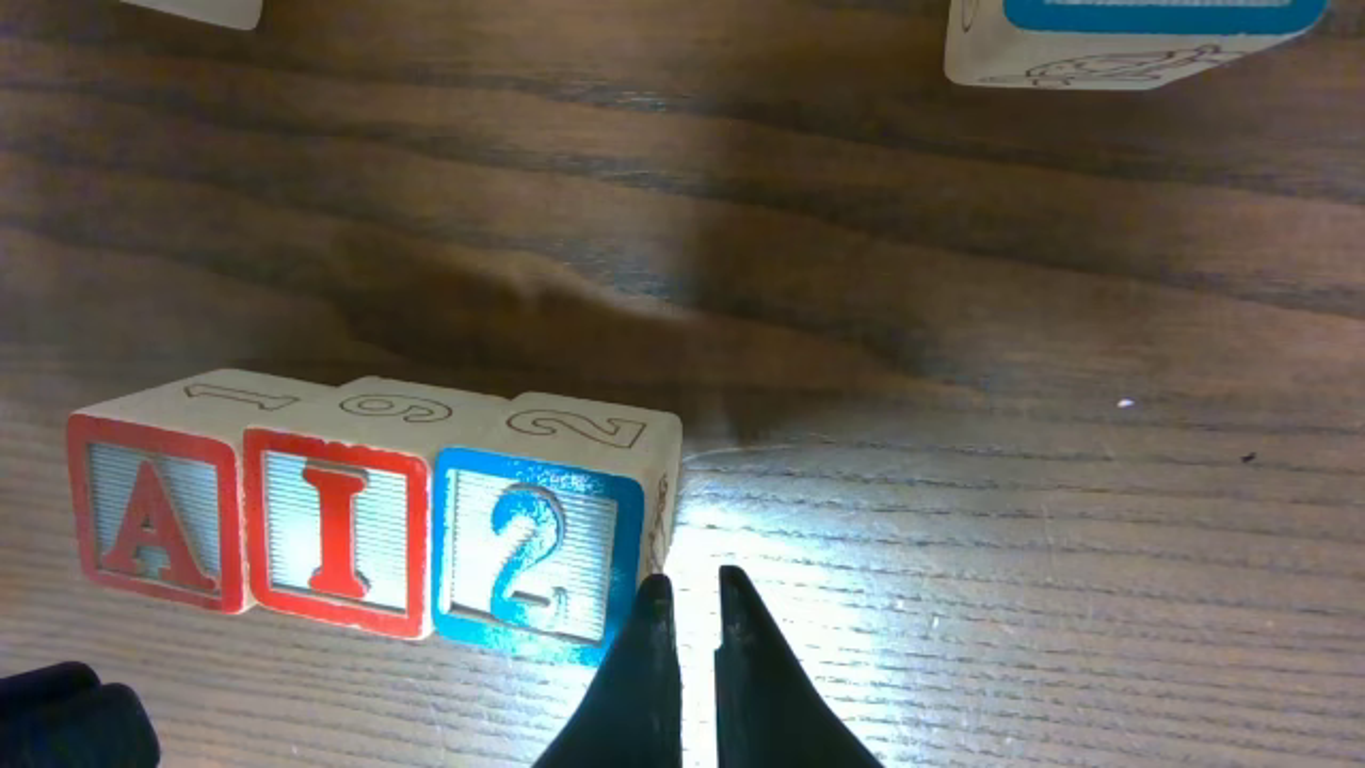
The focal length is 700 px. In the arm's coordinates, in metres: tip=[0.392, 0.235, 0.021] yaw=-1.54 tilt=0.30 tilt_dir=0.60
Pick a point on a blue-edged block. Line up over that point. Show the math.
Blue-edged block: pixel (585, 568)
Going straight down, the gripper lands at: (702, 551)
Offset right in the picture ~ -0.012 m
Offset up in the picture ~ 0.010 m (measured parallel to the ground, though from here the point appears below the landing spot)
Picture right, in the arm's axes = (cos(yaw), sin(yaw)) = (cos(-1.54), sin(-1.54)) = (0.031, -1.000)
Picture up, in the arm's axes = (-sin(yaw), cos(yaw)) = (1.000, 0.031)
Move = offset right * picture right + offset up * picture up = -0.012 * (0.031, -1.000) + 0.010 * (1.000, 0.031) = (0.010, 0.012) m
New position = tip + move = (0.392, 0.235) + (0.010, 0.012) = (0.402, 0.247) m
Length of the move = sqrt(0.010**2 + 0.012**2) = 0.016 m
Lined up already (within 0.02 m)? 0.016 < 0.02, so yes
